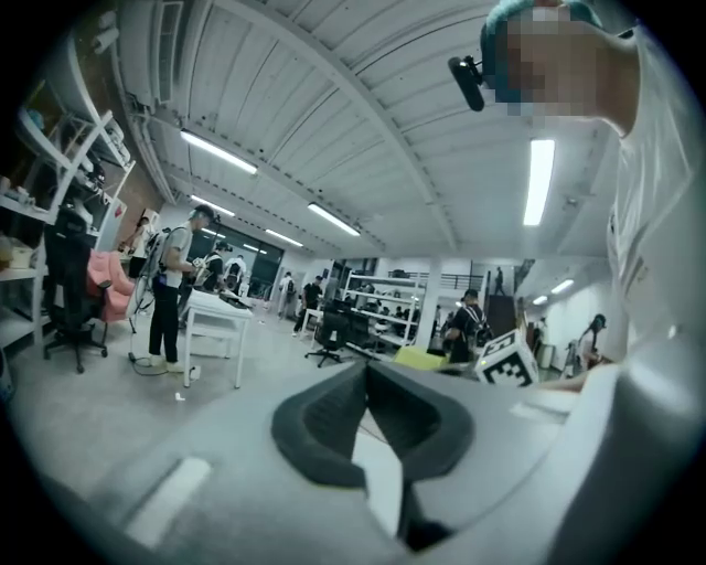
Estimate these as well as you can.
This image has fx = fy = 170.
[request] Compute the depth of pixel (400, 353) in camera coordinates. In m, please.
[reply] 2.56m
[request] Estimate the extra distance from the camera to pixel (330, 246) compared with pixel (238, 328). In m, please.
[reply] 4.00m
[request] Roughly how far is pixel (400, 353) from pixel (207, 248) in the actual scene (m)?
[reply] 6.26m
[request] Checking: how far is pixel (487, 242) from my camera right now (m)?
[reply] 3.24m
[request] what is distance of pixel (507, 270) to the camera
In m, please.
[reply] 6.18m
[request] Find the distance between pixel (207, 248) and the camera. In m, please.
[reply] 4.23m
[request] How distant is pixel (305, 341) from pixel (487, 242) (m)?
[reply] 4.95m
